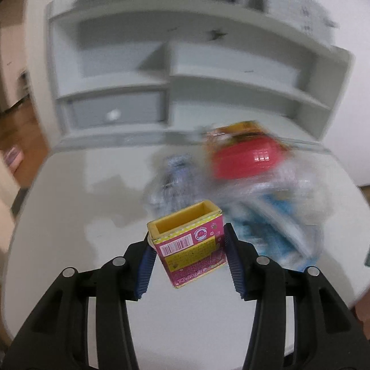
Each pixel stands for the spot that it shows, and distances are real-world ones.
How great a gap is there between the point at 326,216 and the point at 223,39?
0.482 m

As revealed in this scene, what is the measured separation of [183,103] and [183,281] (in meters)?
0.477

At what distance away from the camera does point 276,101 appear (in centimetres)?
48.4

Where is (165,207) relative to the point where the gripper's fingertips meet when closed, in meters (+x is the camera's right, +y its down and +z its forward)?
(-0.029, -0.004, 0.100)

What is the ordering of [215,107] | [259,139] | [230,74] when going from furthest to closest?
[215,107]
[230,74]
[259,139]

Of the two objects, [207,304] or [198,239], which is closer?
[198,239]

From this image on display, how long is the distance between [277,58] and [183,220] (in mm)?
561

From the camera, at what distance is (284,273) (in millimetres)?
67

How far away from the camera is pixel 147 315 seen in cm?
14.0

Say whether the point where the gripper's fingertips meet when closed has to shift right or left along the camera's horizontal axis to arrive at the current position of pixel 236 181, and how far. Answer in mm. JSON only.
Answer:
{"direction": "right", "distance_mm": 50}

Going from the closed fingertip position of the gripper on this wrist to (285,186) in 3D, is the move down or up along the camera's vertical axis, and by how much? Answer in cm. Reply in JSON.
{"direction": "up", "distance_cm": 3.3}

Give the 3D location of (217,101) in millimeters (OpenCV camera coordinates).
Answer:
(96, -253, 479)

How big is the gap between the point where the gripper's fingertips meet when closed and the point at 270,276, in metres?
0.077

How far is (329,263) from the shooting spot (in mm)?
180

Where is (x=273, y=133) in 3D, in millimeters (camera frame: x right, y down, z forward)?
(238, -141, 415)

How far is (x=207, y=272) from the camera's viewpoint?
10.6 centimetres

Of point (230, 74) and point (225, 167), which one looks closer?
point (225, 167)

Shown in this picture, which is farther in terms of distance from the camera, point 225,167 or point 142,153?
point 142,153

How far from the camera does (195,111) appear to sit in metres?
0.442

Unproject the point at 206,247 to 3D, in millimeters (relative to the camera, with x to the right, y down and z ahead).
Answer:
(13, 37, 98)

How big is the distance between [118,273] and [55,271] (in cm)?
16.8

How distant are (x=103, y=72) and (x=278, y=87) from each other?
1.521 feet

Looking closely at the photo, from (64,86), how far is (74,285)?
15.86 inches

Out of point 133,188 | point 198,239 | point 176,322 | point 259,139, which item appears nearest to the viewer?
point 198,239

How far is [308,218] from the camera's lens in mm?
238

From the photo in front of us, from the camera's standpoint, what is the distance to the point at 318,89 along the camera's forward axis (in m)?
0.392

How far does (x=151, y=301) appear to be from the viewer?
151 mm
